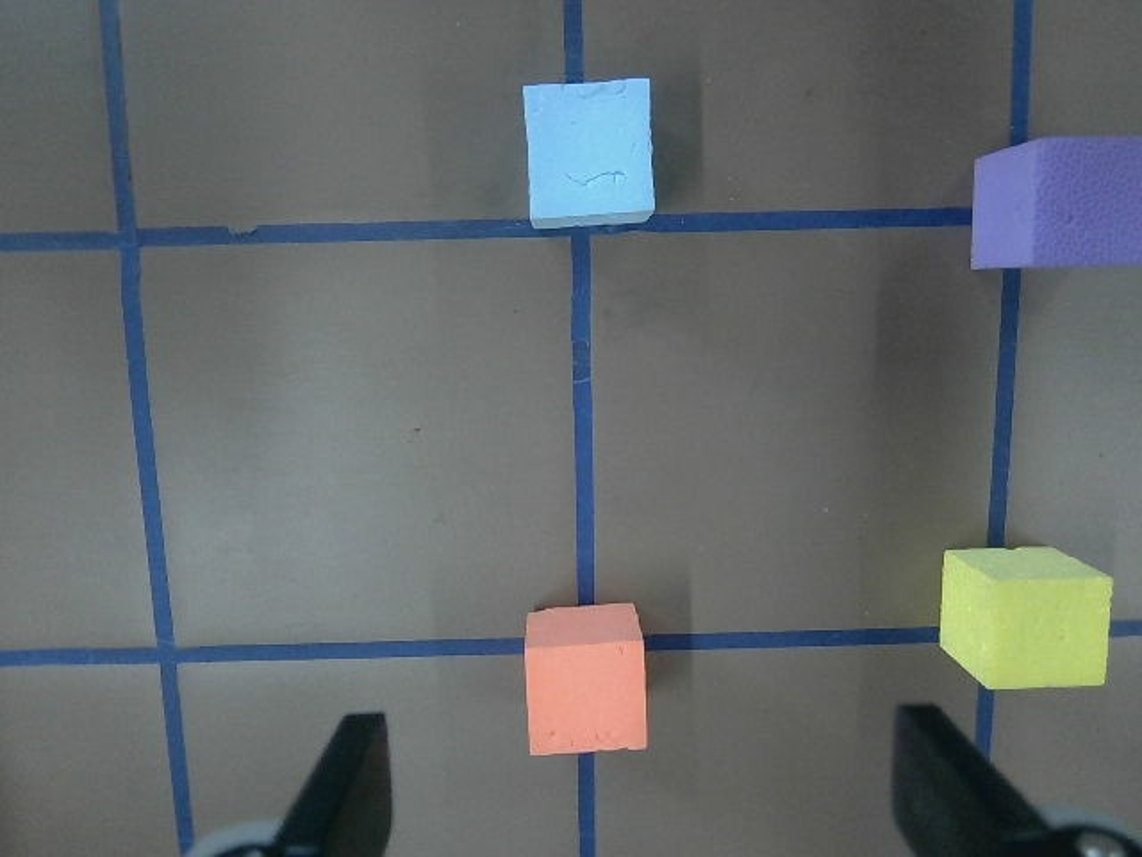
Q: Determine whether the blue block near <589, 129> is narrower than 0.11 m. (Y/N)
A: Y
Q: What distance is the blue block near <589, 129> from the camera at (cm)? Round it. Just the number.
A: 38
